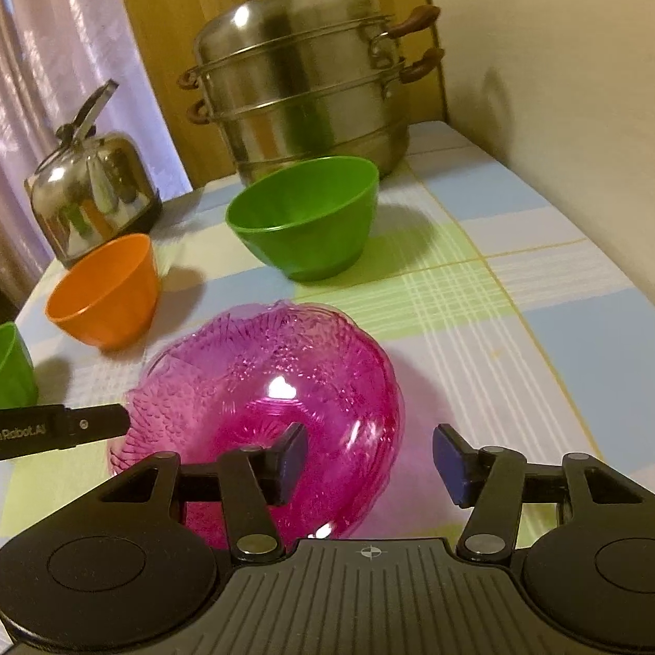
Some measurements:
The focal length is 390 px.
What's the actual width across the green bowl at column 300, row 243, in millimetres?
121 mm.
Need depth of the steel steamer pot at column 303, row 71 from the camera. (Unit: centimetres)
35.3 cm.
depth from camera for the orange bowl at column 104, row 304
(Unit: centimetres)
30.6 cm.
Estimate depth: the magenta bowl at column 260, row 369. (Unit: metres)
0.267 m.
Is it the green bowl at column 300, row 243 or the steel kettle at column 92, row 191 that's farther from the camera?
The steel kettle.
